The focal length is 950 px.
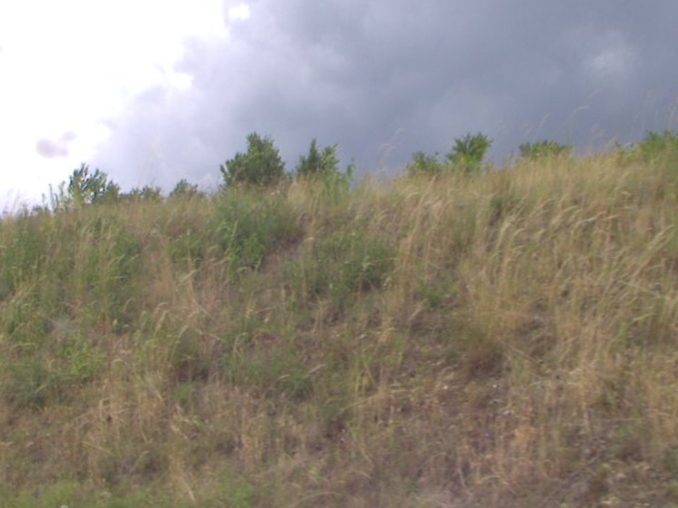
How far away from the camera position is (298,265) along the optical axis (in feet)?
30.2

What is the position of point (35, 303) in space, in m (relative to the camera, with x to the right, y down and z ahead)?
(-3.31, 0.52, 10.15)

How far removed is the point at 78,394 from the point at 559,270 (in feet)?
14.3

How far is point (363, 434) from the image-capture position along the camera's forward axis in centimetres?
655

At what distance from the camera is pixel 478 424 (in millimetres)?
6606

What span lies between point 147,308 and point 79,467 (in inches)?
99.4

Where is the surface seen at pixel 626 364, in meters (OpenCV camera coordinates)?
(1.99, 0.75, 6.70)

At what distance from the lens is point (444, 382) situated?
7.11 m

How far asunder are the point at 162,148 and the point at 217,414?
4465mm

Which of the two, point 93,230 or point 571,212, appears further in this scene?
point 93,230

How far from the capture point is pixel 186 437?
734 centimetres

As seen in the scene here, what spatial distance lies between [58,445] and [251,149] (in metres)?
45.1

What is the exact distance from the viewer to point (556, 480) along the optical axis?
596 cm

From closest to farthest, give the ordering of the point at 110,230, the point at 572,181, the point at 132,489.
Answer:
the point at 132,489, the point at 572,181, the point at 110,230

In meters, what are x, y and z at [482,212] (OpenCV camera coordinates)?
(1.31, -0.36, 8.92)

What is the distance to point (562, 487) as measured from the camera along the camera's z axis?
5913 millimetres

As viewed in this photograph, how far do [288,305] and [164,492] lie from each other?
2311 mm

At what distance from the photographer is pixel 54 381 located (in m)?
8.78

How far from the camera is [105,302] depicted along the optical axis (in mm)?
9634

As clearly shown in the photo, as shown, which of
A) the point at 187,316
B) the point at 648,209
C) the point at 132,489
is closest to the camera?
the point at 132,489

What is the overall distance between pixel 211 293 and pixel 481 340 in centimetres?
314

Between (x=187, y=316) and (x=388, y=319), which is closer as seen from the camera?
(x=388, y=319)
